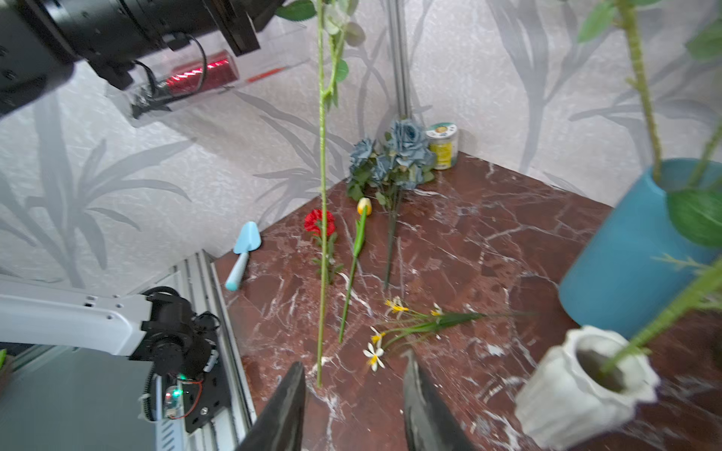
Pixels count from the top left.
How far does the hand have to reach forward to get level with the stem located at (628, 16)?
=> The axial distance from the jaws to the stem located at (628, 16) is 7.7 inches.
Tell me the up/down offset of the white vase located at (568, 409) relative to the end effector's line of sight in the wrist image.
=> The up/down offset of the white vase from the tool axis, in the end effector's frame, is 5.0 inches down.
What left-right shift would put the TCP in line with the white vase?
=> The side offset from the fingertips to the white vase works out to 6.8 inches to the right.
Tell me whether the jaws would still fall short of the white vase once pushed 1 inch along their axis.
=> yes
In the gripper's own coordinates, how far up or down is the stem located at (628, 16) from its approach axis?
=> The gripper's vertical error to the stem located at (628, 16), expressed in its own frame, is 5.5 inches up.
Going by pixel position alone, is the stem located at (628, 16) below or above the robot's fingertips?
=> The stem located at (628, 16) appears above the robot's fingertips in the frame.
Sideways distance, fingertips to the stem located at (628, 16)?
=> The side offset from the fingertips to the stem located at (628, 16) works out to 8.8 inches to the right.
